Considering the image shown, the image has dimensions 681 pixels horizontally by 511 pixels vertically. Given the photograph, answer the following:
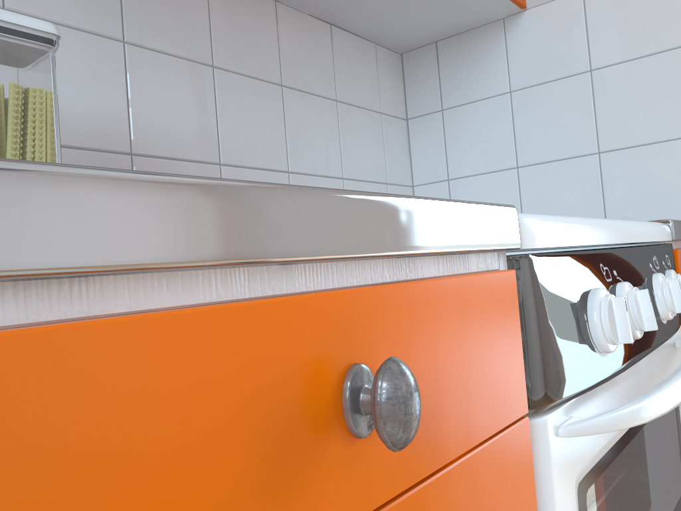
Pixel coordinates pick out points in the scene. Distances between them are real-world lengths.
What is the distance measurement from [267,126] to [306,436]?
3.36 feet

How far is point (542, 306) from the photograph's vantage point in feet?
1.49

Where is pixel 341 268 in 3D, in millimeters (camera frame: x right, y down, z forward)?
(9, 10, 290)

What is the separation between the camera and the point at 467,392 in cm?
35

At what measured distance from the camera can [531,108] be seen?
4.63 feet

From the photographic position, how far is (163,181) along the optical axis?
0.20m

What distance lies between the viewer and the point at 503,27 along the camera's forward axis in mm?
1452

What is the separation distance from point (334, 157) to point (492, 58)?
1.59ft

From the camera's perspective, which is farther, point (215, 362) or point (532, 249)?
point (532, 249)

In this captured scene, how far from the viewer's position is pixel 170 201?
0.20 m

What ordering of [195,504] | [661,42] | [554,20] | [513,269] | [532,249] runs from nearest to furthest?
[195,504] < [513,269] < [532,249] < [661,42] < [554,20]

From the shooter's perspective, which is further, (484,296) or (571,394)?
(571,394)

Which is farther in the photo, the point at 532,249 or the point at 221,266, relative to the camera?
the point at 532,249

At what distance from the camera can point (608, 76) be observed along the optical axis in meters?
1.30

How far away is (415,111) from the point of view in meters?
1.62

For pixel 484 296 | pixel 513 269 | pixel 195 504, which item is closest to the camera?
pixel 195 504

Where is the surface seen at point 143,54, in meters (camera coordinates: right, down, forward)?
(-0.30, -0.33, 0.99)

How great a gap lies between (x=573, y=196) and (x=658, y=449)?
2.43 feet

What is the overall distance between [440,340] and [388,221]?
0.08 meters

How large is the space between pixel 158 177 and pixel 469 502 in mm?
264

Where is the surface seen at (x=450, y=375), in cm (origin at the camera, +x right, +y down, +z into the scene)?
(7, 7, 34)

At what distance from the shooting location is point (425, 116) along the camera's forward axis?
5.23ft

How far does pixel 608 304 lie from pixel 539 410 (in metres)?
0.13
